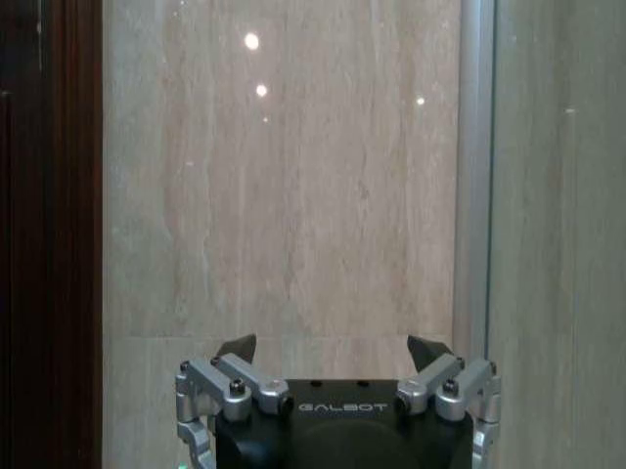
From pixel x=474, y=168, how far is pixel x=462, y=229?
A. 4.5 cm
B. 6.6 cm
B
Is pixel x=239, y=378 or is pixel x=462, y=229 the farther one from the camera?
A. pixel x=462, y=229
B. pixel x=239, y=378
A
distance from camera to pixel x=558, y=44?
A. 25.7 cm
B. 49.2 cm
B
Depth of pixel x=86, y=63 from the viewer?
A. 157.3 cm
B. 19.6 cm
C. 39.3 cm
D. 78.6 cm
C
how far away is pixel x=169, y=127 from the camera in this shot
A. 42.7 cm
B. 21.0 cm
A
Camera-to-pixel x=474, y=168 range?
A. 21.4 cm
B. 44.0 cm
B
